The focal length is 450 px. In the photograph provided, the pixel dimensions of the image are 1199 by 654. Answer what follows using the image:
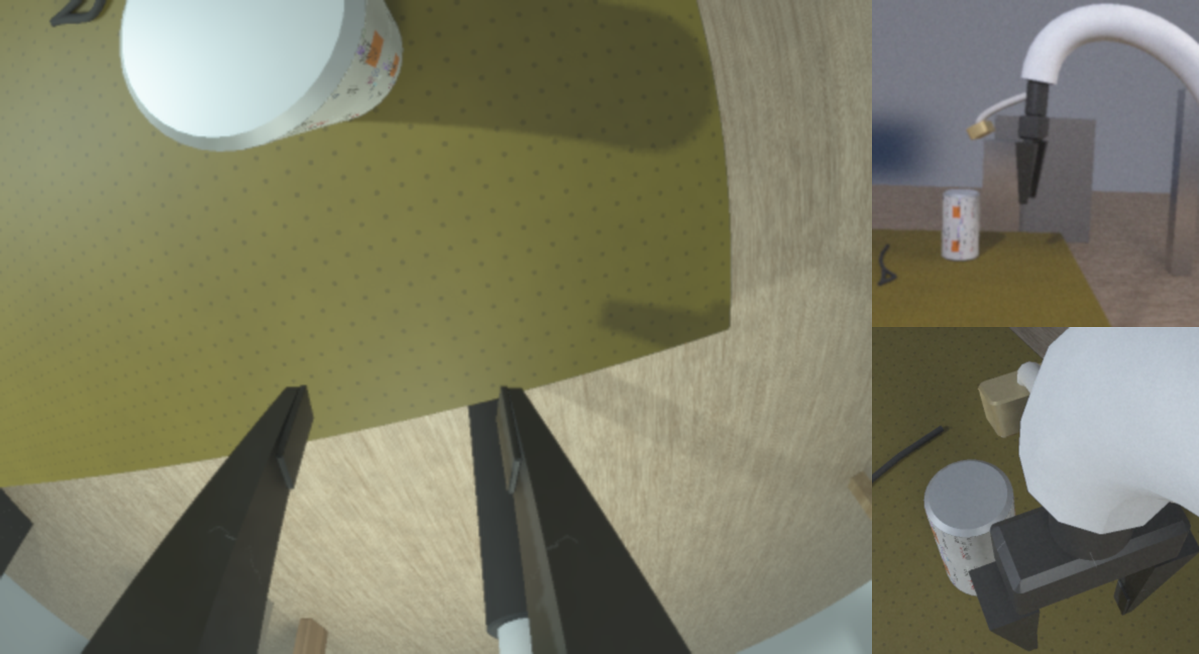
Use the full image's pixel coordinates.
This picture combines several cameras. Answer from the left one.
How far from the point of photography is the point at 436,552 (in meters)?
1.408

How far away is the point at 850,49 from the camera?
1.961 feet

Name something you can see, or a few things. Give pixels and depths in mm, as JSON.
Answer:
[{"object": "can", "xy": [256, 65], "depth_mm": 82}]

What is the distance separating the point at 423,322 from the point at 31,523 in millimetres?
2773

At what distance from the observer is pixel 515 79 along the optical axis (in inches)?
7.41

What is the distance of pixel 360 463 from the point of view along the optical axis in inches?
46.58

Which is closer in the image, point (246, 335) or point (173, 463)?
point (246, 335)

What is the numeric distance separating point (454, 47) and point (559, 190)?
8.9 centimetres

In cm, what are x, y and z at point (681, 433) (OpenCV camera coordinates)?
(71.5, 31.2, 115.0)

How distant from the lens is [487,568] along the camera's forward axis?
1.567 feet

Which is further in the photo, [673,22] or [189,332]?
[189,332]

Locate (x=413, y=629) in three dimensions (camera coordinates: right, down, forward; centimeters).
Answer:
(-10.8, 141.4, 176.1)

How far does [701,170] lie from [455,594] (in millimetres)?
1797

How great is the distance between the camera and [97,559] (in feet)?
5.426

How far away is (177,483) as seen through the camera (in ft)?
4.151

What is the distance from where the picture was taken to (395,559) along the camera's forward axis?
143.2cm

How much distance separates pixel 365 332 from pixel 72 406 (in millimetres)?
281
